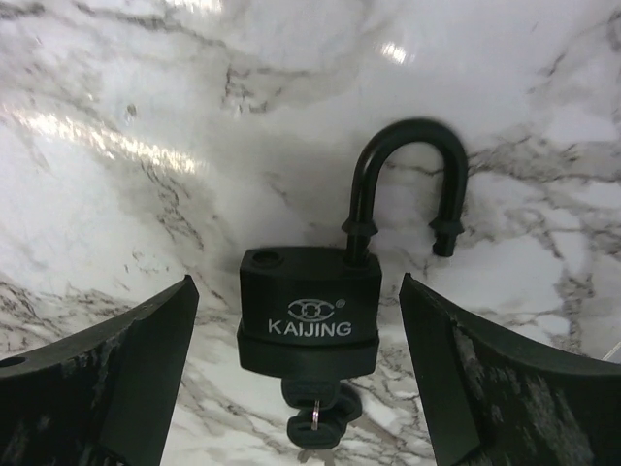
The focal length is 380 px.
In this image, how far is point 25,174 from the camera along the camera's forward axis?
0.483ft

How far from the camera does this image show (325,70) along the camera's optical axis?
0.12 meters

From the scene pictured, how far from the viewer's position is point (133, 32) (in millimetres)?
121

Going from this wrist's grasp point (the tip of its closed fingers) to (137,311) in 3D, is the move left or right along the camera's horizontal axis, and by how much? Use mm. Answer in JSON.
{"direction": "left", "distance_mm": 44}

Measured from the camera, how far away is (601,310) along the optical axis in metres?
0.17

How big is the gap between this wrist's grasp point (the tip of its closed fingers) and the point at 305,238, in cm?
1.9

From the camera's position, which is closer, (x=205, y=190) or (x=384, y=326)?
(x=205, y=190)

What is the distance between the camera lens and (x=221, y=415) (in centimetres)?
21.3

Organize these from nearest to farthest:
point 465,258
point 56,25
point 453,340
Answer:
point 453,340 → point 56,25 → point 465,258

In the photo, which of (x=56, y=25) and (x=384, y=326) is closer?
(x=56, y=25)

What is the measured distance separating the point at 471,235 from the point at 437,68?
0.213ft

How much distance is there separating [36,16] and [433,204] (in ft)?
0.49

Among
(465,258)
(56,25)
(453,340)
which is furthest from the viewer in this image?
(465,258)

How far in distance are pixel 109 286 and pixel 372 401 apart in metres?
0.14

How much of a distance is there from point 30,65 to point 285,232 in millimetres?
105

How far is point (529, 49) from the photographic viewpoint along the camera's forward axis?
0.12m

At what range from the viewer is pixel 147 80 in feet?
0.42

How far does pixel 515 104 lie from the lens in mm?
126

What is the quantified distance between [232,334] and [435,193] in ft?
0.37

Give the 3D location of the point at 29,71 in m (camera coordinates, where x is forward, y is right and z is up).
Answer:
(0.128, -0.097, 0.056)

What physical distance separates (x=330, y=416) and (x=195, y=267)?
99mm

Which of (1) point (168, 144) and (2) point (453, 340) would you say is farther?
(1) point (168, 144)

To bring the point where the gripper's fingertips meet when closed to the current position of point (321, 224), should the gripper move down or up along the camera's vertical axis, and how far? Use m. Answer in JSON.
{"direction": "up", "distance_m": 0.024}

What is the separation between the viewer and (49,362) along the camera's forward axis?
0.07 m

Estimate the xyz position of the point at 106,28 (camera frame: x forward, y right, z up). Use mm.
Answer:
(121, -66, 66)

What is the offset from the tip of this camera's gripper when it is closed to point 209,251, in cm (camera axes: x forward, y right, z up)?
(1.1, -3.8, 1.3)

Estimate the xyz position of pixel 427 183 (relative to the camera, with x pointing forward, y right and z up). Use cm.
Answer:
(14.1, 4.2, 1.9)
